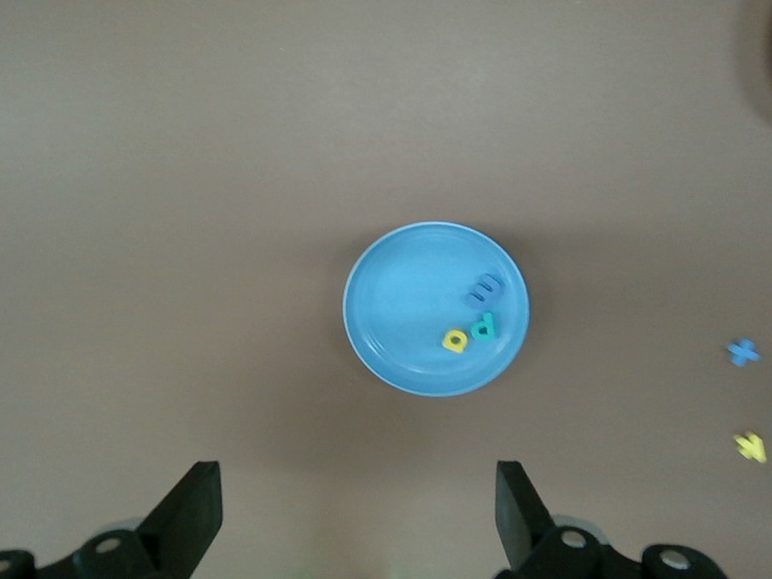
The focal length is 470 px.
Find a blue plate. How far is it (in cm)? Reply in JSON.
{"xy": [411, 284], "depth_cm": 51.2}
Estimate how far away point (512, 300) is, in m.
0.500
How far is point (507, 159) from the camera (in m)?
0.472
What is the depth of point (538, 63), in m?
0.444
